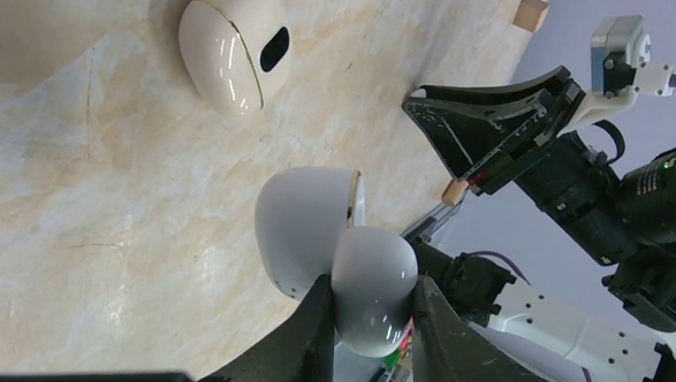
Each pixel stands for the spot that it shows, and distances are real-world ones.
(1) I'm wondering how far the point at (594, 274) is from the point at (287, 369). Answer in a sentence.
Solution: The point at (287, 369) and the point at (594, 274) sit about 94 centimetres from each other.
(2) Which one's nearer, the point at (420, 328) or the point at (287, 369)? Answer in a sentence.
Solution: Measured from the camera, the closer of the point at (420, 328) and the point at (287, 369) is the point at (287, 369).
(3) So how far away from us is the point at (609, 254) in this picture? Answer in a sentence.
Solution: The distance between the lens and the point at (609, 254) is 37 centimetres.
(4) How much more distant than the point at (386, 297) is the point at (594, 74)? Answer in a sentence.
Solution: Behind the point at (386, 297), at a greater camera distance, sits the point at (594, 74), by 18 centimetres.
